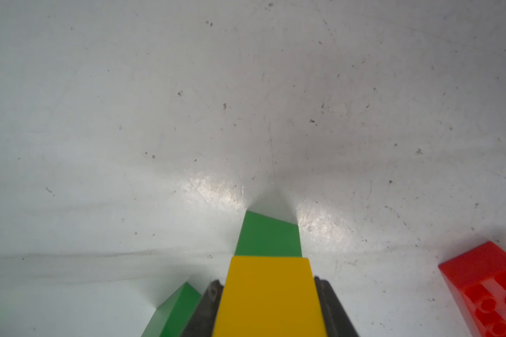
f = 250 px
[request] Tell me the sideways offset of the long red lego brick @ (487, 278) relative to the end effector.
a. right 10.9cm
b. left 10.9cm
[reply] a. right 10.9cm
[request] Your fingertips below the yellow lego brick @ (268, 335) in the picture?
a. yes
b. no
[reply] b. no
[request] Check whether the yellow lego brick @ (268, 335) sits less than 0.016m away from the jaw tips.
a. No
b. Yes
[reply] a. No
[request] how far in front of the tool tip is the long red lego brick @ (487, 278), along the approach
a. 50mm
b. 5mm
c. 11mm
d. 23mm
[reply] d. 23mm
